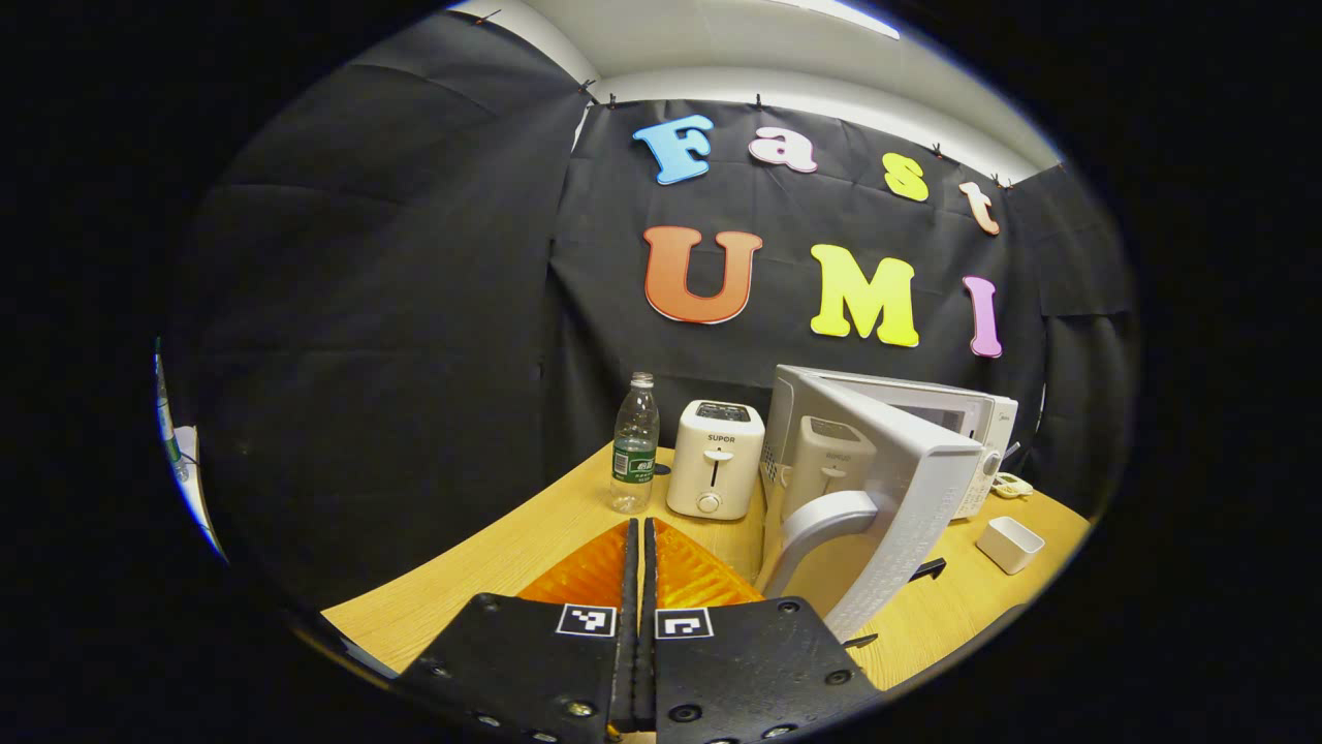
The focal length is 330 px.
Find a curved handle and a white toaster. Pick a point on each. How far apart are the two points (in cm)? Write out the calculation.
Curved handle: pixel (838, 515), depth: about 9.2 cm
White toaster: pixel (718, 440), depth: about 39.1 cm
Gap in the image plane: about 3.7 cm
Depth gap = 39.1 - 9.2 = 29.9 cm
Total distance = sqrt(gap in the image plane^2 + depth gap^2) = sqrt(3.7^2 + 29.9^2) = 30.1 cm
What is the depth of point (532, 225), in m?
0.684
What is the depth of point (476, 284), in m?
0.600
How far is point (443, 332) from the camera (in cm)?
55.8
